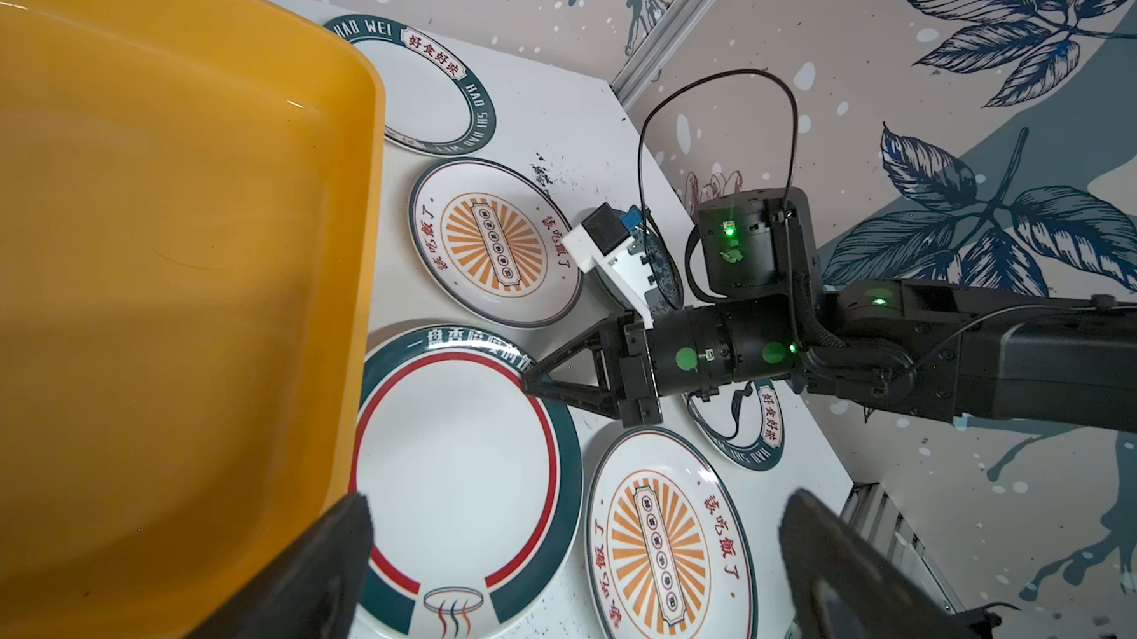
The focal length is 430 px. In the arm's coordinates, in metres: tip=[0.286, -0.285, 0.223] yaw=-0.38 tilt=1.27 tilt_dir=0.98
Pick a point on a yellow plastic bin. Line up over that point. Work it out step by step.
Yellow plastic bin: at (176, 117)
Going straight down, the gripper lands at: (340, 614)
Gap right in the picture ≈ -0.190 m
Gap up in the picture ≈ 0.239 m
Picture right, in the arm's axes = (cos(yaw), sin(yaw)) = (cos(-0.38), sin(-0.38)) = (0.929, -0.371)
Picture up, in the arm's axes = (-sin(yaw), cos(yaw)) = (0.371, 0.929)
Move = gap right × picture right + gap up × picture up = -0.190 × (0.929, -0.371) + 0.239 × (0.371, 0.929) = (-0.088, 0.293) m
New position = tip + move = (0.286, -0.285) + (-0.088, 0.293) = (0.198, 0.008) m
Distance to move = √((-0.088)² + 0.293²) = 0.306 m
Lined up before moving (within 0.02 m)? 0.306 ≥ 0.02, so no
